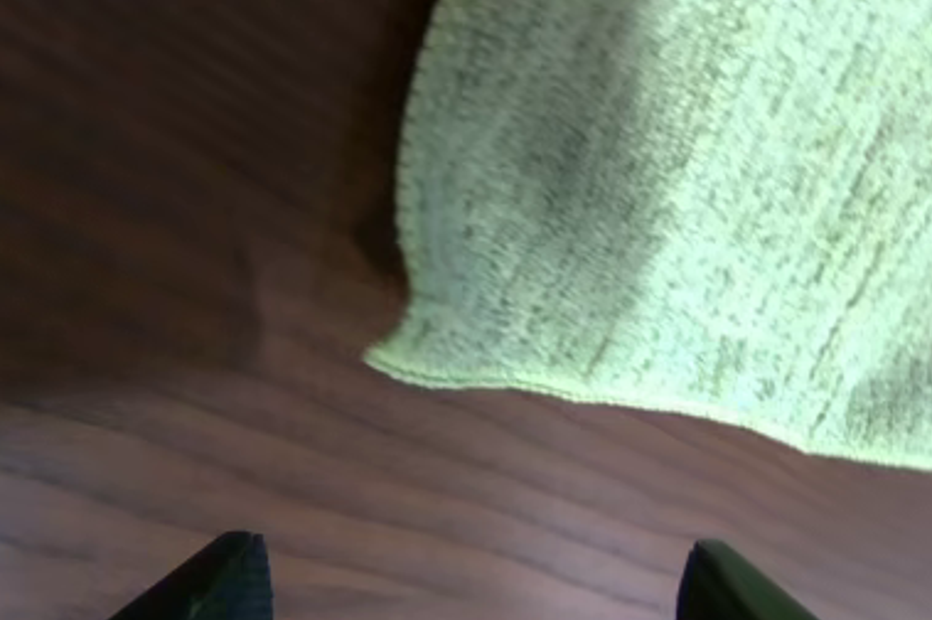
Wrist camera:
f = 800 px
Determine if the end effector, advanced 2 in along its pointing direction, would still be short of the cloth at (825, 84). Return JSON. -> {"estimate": true}
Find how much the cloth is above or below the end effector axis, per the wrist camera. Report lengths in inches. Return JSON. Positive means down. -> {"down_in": -1.5}
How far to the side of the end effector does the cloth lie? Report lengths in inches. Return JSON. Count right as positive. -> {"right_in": 3.0}
